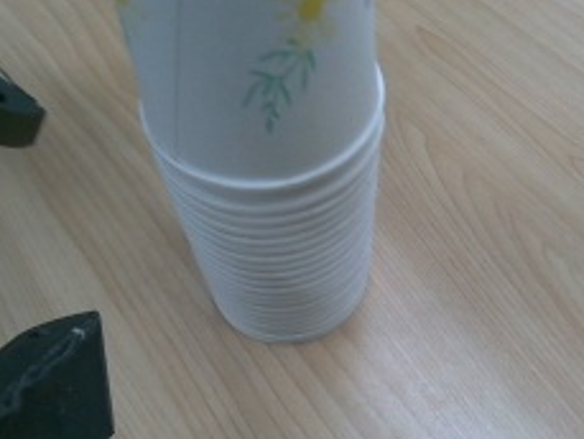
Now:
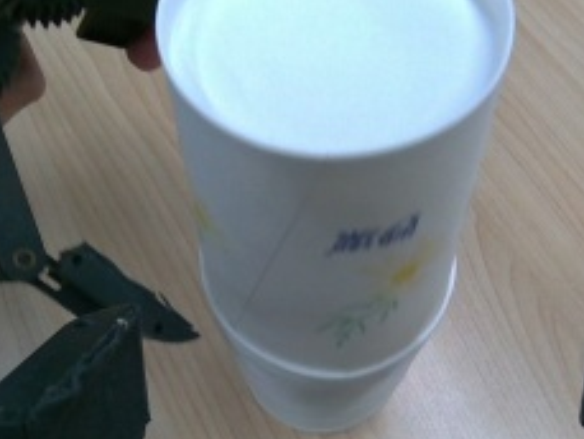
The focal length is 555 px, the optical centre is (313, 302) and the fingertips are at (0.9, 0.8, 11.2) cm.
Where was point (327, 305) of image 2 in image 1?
[243, 59]
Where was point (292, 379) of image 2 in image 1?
[232, 210]
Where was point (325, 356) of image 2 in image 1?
[259, 156]
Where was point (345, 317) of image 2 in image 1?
[265, 76]
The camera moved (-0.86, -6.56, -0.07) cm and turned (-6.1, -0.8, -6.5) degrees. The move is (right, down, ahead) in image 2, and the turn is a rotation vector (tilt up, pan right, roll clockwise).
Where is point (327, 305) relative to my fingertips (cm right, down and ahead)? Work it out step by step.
Same point in image 1: (243, 59)
Lens distortion: small
With the camera's turn undone = (243, 59) rotated by (6.1, 0.8, 6.5) degrees = (280, -21)
Shift in y = -21 - 305 = -326 px
Pixels from centre = -21 - 302 = -323 px
Depth = (focal length * move down - pixels from centre * move ahead) / shift = (555 * (-6.56) - (-323) * (-0.07)) / (-326) = (-3640.8 - 22.61) / (-326) = -3663.41 / (-326) = 11.2 cm
Right of the camera = (x - centre x) * depth / focal length = (327 - 313) * 11.2 / 555 = 0.3 cm
Down from the camera = (y - centre y) * depth / focal length = (305 - 302) * 11.2 / 555 = 0.1 cm
From the fingertips = (right, down, depth) - fingertips = (0.3, 0.1, 11.2) - (0.9, 0.8, 11.2) = (-0.6, -0.7, 0.0) cm
Is that point where the fingertips would close? yes
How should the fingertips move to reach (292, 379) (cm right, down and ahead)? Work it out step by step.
Same point in image 1: (232, 210)
Lens distortion: small
With the camera's turn undone = (232, 210) rotated by (6.1, 0.8, 6.5) degrees = (253, 140)
Shift in y = 140 - 379 = -239 px
Pixels from centre = 140 - 302 = -162 px
Depth = (focal length * move down - pixels from centre * move ahead) / shift = (555 * (-6.56) - (-162) * (-0.07)) / (-239) = (-3640.8 - 11.34) / (-239) = -3652.14 / (-239) = 15.3 cm
Right of the camera = (x - centre x) * depth / focal length = (292 - 313) * 15.3 / 555 = -0.6 cm
Down from the camera = (y - centre y) * depth / focal length = (379 - 302) * 15.3 / 555 = 2.1 cm
From the fingertips = (right, down, depth) - fingertips = (-0.6, 2.1, 15.3) - (0.9, 0.8, 11.2) = (-1.5, 1.3, 4.1) cm
Is that point where the fingertips would close? no
